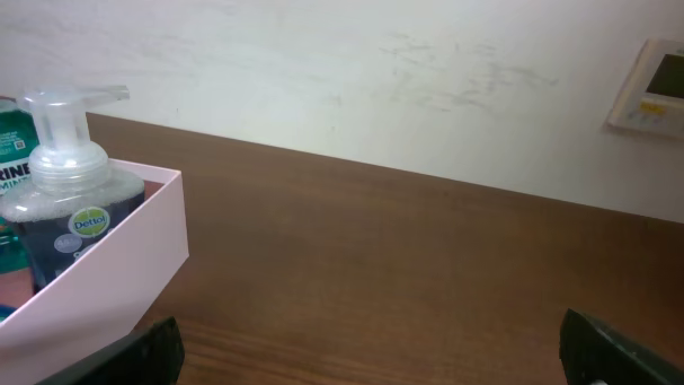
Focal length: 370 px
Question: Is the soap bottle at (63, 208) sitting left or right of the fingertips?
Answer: left

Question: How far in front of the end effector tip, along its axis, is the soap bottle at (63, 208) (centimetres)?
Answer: about 13.9 centimetres

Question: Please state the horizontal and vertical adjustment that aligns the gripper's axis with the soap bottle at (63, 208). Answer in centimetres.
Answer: 19.2 centimetres to the left / 3.0 centimetres down

